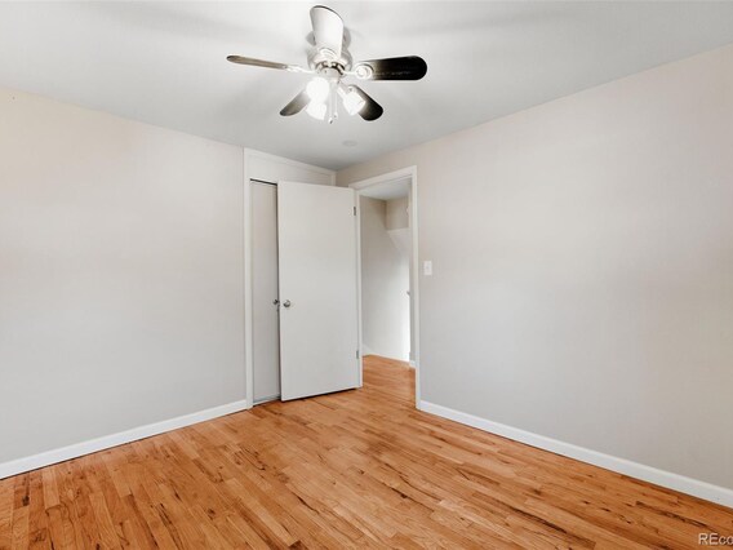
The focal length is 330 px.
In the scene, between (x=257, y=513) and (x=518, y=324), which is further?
(x=518, y=324)

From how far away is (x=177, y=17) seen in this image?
4.82 feet

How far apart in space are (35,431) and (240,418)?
1245mm

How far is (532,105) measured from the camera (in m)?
2.25

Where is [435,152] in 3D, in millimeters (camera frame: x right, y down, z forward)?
(599, -1049, 2825)

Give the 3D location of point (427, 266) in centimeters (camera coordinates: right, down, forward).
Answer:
(55, -7, 290)

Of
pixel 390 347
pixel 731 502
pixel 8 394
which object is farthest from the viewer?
pixel 390 347

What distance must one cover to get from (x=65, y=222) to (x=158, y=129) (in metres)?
0.93

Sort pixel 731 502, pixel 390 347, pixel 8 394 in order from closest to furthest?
pixel 731 502
pixel 8 394
pixel 390 347

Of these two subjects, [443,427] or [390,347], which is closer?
[443,427]

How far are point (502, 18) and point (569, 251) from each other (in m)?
1.39

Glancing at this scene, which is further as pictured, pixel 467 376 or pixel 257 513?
pixel 467 376

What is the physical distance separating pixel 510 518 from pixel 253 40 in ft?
8.69

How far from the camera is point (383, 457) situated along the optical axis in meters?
2.15

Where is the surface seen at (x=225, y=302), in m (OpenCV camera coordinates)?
(-1.22, 0.24, 2.87)

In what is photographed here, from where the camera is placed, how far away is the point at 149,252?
2.49 metres

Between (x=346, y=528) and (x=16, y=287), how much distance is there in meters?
2.37

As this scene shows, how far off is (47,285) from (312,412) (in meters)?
2.08

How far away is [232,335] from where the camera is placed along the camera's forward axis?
2905 mm

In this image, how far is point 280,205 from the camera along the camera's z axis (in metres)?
3.13

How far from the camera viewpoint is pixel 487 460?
6.90ft

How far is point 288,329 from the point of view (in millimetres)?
3144

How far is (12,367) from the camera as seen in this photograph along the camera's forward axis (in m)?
2.00
